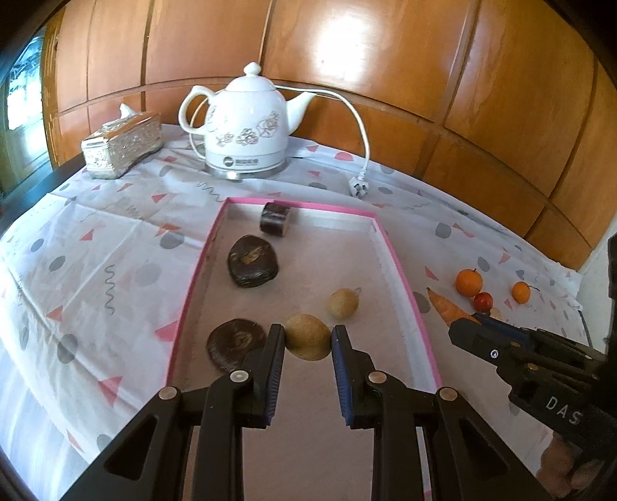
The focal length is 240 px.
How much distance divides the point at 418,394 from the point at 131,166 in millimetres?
552

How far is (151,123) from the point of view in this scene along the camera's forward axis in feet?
1.17

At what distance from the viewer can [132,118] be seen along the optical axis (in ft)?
1.03

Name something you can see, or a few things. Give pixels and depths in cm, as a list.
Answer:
- tan round fruit [309,336]: 11.5 cm
- pink-rimmed tray [390,253]: 24.2 cm
- silver tissue box [122,145]: 30.4 cm
- small tan fruit [342,303]: 19.3 cm
- white electric kettle [247,127]: 29.8 cm

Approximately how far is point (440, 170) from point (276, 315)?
46.9 cm

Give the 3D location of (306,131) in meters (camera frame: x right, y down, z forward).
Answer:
(0.000, -0.290, 0.445)

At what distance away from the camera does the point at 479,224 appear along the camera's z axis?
0.45m

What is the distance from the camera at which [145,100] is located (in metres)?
0.43

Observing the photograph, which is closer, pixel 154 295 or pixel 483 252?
pixel 154 295

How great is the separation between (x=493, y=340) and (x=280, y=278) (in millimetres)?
184

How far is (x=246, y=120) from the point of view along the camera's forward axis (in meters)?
0.29

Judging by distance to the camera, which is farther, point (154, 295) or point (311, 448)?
point (154, 295)

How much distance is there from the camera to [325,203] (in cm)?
32.9

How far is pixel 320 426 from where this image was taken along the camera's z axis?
137 millimetres

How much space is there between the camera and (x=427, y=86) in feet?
1.03

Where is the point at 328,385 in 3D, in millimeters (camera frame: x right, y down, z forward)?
(16, 87, 161)

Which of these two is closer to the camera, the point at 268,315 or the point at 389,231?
the point at 268,315

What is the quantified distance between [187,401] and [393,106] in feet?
1.73
